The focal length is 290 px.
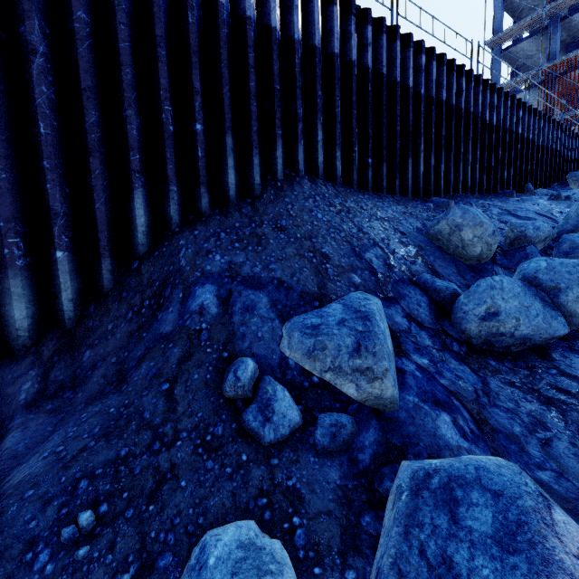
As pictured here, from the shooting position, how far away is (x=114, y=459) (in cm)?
237

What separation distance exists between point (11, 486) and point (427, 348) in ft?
13.7

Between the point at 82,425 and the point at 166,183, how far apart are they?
347 centimetres

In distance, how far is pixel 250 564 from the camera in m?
1.30

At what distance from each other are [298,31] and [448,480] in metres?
7.21

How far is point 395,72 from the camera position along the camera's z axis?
279 inches

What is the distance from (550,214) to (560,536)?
10.2 m

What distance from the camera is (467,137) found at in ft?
29.6

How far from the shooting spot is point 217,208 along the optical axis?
5.03m

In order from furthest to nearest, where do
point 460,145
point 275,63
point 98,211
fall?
point 460,145 → point 275,63 → point 98,211

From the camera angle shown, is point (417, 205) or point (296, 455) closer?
point (296, 455)

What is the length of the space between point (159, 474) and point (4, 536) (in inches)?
40.0

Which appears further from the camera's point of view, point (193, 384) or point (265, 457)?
point (193, 384)

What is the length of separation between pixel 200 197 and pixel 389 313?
3517mm

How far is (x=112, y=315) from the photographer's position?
4039 millimetres

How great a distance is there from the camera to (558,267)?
402 cm

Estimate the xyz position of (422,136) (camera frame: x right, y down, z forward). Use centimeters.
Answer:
(356, -412, 777)

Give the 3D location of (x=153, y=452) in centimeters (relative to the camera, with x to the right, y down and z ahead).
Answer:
(-113, 135, 239)

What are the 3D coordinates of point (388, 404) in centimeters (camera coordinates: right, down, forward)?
(85, 100, 250)

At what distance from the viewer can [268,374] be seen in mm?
3041

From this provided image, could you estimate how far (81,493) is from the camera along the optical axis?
2170 mm

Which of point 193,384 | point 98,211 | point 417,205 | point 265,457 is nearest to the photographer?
point 265,457

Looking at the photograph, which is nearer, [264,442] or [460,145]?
[264,442]
